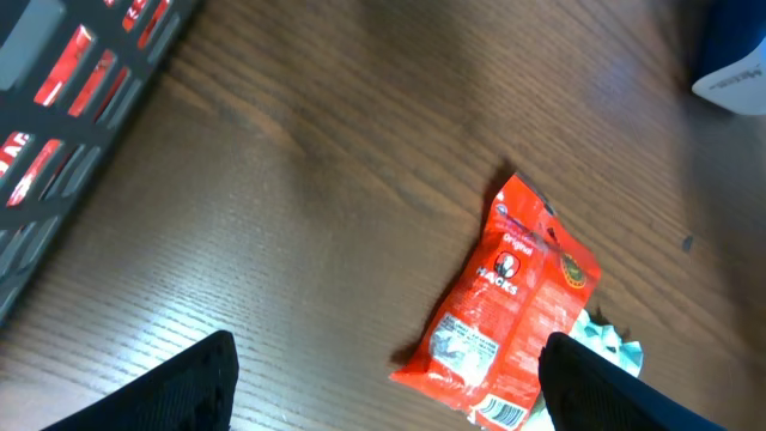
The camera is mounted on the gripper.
Query: Slicing the image top to bottom at a point between the barcode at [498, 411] and the package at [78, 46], would the barcode be in the right or left half?
Result: Right.
Query: Trading the positions of the package and the barcode, which of them, the barcode or the package, moves to the right?
Result: The package.
Query: A shout from the camera bounces off each object. Which of the package or the barcode sends its echo back quicker?
Result: The package.
Query: If a second camera were placed far out along the first camera's view direction, facing back at it, which object would it see as more distant, the package or the barcode?
Result: The package.
Query: With a dark bar growing down from the image's top, would the barcode stay uncovered longer than the package?
Result: Yes.
Query: If the photo is rotated 90 degrees clockwise, which ends up farther right: the barcode or the package?
Result: The package.
